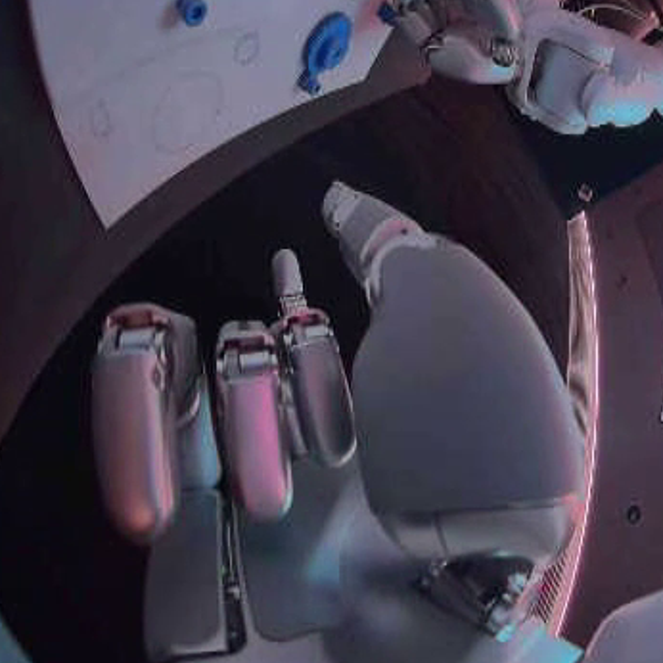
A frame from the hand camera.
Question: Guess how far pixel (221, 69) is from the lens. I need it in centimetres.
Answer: I'd say 15.1 centimetres.

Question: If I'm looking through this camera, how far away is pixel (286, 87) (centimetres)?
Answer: Maybe 22.8 centimetres.

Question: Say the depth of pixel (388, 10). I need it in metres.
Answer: That's 0.200 metres.

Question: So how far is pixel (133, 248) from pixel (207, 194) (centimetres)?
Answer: ~10.8 centimetres

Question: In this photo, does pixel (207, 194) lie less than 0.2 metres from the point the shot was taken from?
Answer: No.

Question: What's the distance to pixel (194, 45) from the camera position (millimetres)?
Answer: Maybe 116 millimetres.

